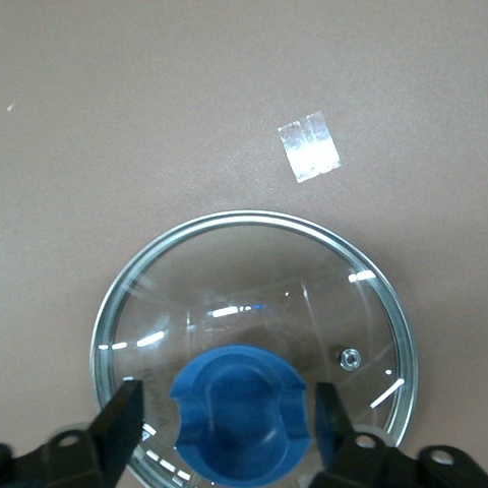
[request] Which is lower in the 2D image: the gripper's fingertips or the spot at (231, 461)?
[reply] the spot at (231, 461)
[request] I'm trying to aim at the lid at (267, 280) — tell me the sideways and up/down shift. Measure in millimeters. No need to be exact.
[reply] right: 17 / up: 41
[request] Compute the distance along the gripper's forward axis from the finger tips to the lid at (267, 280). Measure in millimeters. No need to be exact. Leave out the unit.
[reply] 49
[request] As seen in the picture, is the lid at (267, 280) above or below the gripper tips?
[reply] above
